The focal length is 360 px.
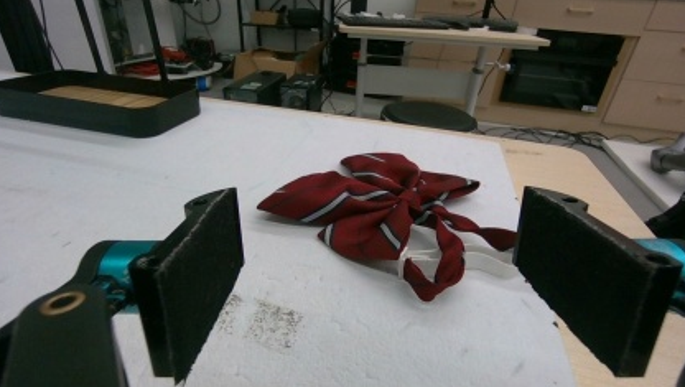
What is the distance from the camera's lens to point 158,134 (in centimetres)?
35.2

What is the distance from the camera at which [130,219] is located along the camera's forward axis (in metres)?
0.230

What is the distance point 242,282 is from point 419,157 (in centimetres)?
21.4

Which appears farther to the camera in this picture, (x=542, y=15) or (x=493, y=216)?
(x=542, y=15)

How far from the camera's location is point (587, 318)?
0.248 ft

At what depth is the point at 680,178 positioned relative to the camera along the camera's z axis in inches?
72.56

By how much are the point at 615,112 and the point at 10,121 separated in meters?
2.946

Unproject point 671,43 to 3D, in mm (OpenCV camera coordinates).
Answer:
(1924, -878, 2101)

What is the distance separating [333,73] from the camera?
9.561 ft

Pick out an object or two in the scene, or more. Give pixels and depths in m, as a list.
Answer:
- white elastic strap (489,262): 0.203 m

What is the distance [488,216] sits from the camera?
258mm

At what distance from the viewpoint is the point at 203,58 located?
10.005ft

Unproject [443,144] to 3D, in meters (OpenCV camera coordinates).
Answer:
(0.105, -0.051, 0.373)

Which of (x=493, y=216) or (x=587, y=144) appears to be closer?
(x=493, y=216)

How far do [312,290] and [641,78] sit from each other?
9.392ft

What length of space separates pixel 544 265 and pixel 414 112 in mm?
1165

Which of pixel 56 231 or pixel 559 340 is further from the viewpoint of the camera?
pixel 56 231

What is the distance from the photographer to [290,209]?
0.234 m
